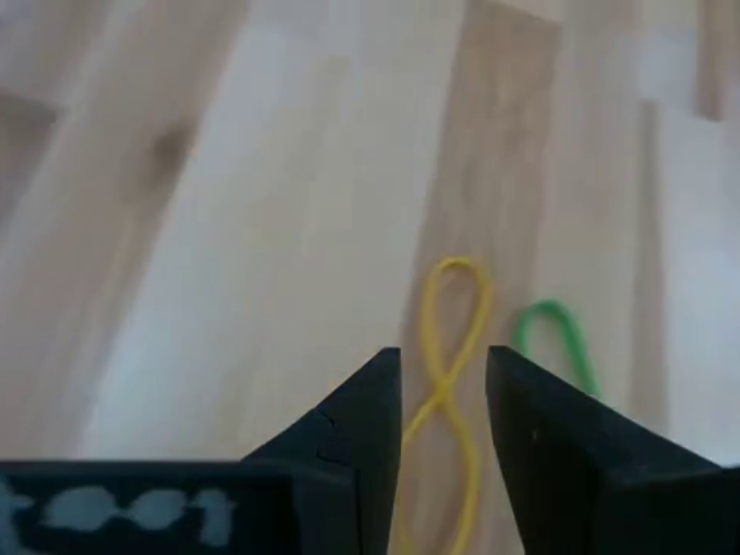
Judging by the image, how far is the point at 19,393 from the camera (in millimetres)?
154

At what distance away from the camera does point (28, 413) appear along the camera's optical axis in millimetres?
153

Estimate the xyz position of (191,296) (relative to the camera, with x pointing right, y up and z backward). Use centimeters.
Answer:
(-5.9, -0.6, -17.0)

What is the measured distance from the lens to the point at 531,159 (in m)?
0.21

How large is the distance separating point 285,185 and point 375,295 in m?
0.05

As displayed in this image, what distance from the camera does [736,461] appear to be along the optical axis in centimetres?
18.4

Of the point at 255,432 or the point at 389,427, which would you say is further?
the point at 255,432

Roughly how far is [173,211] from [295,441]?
5.25 inches

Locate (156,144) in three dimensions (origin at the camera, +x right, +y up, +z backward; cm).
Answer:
(-7.6, 4.8, -18.4)

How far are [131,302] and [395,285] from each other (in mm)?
88

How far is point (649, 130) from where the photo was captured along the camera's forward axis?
224 millimetres

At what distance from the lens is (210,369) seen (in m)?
0.16

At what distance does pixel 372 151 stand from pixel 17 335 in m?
0.13

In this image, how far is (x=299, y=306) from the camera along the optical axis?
175mm

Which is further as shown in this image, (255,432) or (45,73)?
(45,73)

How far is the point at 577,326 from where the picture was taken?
189 mm
